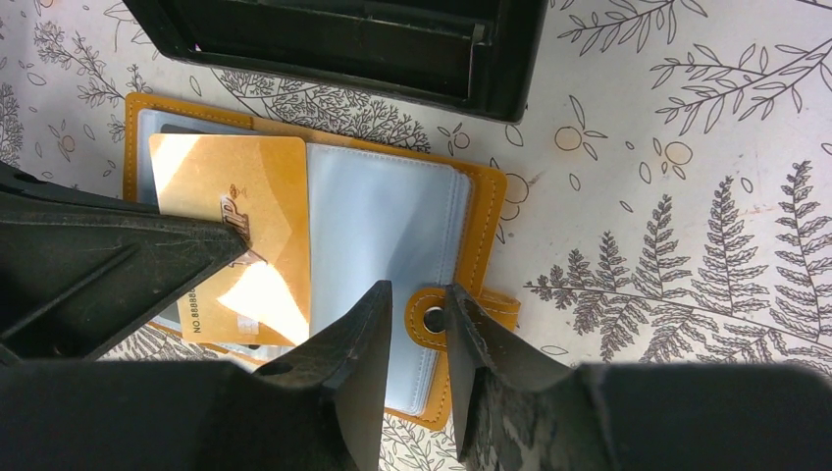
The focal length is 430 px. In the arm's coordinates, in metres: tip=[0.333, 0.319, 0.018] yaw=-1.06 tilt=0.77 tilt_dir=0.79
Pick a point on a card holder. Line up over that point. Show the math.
Card holder: at (487, 179)
Spot straight below the gripper: (420, 289)
Gap right in the image ≈ 0.023 m
Gap up in the image ≈ 0.039 m
Image right, in the arm's axes = (cos(yaw), sin(yaw)) = (cos(-1.06), sin(-1.06)) = (0.489, -0.872)
Image up, in the arm's axes = (-sin(yaw), cos(yaw)) = (0.872, 0.489)
Move = gap right × image right + gap up × image up = 0.023 × (0.489, -0.872) + 0.039 × (0.872, 0.489) = (0.045, -0.001) m
New position = tip + move = (0.333, 0.319) + (0.045, -0.001) = (0.378, 0.318) m
Distance to move = √(0.045² + (-0.001)²) = 0.045 m
Already lined up (within 0.02 m)? 0.045 ≥ 0.02, so no
